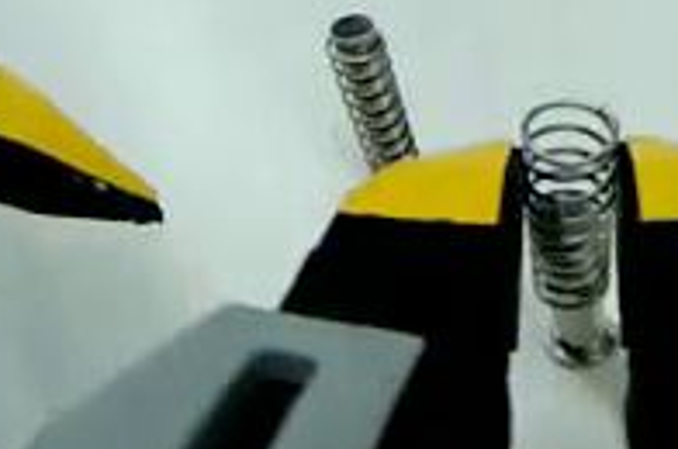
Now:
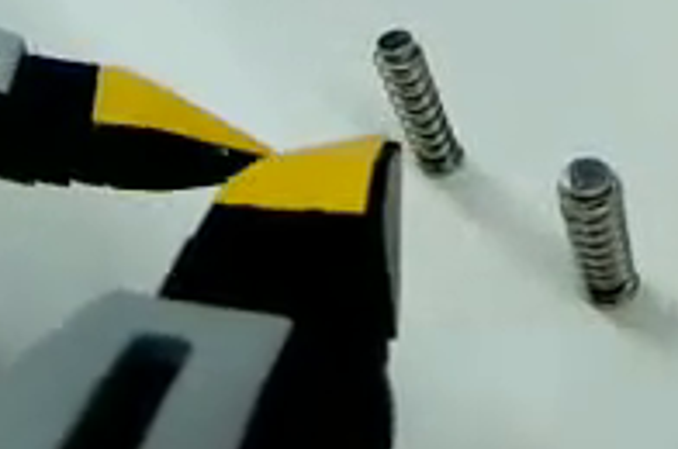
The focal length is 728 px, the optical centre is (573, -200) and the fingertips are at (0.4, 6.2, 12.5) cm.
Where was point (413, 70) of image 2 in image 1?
[372, 64]
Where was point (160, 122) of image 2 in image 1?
[28, 137]
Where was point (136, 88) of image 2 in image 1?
[16, 94]
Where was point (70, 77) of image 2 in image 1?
out of view
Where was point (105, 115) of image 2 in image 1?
out of view
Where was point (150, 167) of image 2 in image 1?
[17, 182]
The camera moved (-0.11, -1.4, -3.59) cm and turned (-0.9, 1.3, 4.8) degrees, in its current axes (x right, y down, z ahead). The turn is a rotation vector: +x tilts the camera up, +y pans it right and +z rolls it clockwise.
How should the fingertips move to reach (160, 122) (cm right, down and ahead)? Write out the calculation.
Same point in image 1: (28, 137)
Lens distortion: too large to triangulate
Depth ≈ 13.7 cm
Right of the camera ≈ -9.6 cm
Down from the camera ≈ 7.5 cm
Offset = (right, down, depth) − fingertips = (-9.6, 7.5, 13.7) − (0.4, 6.2, 12.5) = (-10.0, 1.3, 1.2) cm
Between the fingers? no
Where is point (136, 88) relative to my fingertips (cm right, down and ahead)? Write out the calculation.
Same point in image 1: (16, 94)
Lens distortion: too large to triangulate
Depth ≈ 14.3 cm
Right of the camera ≈ -10.6 cm
Down from the camera ≈ 7.0 cm
Offset = (right, down, depth) − fingertips = (-10.6, 7.0, 14.3) − (0.4, 6.2, 12.5) = (-11.0, 0.8, 1.8) cm
Between the fingers? no
